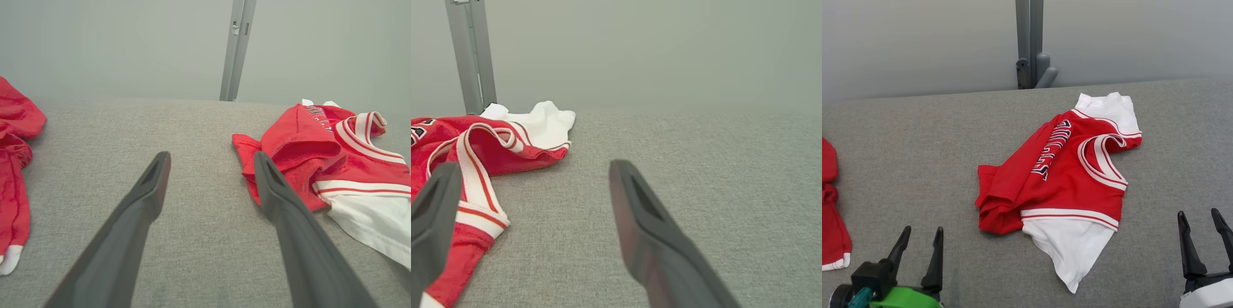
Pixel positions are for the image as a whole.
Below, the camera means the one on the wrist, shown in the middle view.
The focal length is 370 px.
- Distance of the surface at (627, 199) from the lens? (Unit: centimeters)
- Approximately 9.3 cm.
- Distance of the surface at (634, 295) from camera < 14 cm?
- No.
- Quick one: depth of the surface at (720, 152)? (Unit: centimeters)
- Its depth is about 40.3 cm.
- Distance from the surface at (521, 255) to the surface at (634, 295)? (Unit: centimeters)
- My estimate is 8.0 cm.
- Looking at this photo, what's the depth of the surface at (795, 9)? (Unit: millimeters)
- 777 mm or so.
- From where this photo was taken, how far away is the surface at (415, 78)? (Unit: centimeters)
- 71.1 cm or so.
